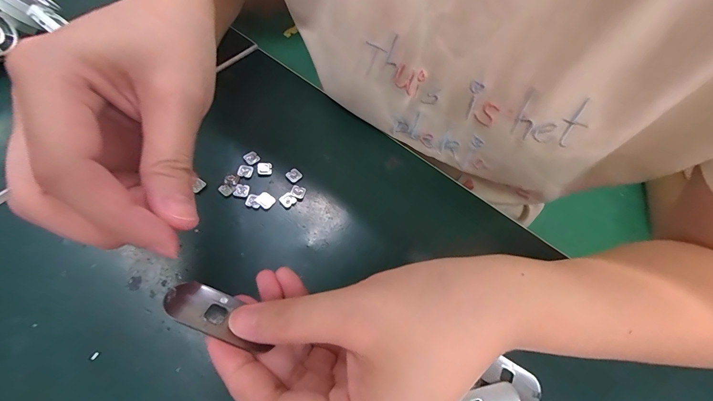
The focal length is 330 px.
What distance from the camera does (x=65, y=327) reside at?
0.837 feet

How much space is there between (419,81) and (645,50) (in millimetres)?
116

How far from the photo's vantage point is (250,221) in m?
0.24

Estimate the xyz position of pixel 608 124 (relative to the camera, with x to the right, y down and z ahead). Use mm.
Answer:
(141, -42, 186)

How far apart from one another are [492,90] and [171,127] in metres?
0.18

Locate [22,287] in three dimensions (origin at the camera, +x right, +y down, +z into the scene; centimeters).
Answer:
(-23.4, 6.1, 23.3)

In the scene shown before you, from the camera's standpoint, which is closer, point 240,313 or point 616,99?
point 240,313

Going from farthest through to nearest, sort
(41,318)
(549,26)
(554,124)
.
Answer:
(41,318), (554,124), (549,26)

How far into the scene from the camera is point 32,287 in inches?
9.37

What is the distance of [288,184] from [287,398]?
157 mm

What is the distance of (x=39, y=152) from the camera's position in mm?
104

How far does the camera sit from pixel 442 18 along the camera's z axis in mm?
185

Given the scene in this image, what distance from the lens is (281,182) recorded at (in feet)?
0.83

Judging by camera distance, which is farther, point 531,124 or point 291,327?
point 531,124

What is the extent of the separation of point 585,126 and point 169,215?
0.718 ft

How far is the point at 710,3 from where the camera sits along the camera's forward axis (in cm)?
13.6

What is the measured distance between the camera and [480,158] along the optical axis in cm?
24.6

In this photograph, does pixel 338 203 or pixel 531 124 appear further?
pixel 338 203

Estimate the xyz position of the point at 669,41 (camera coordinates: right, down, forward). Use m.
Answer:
(0.141, -0.072, 0.150)

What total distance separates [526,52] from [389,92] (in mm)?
95

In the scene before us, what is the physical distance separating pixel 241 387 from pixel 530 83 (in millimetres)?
211

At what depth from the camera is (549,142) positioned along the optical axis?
0.679 feet

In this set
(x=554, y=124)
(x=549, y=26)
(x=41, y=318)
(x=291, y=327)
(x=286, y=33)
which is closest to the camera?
(x=291, y=327)
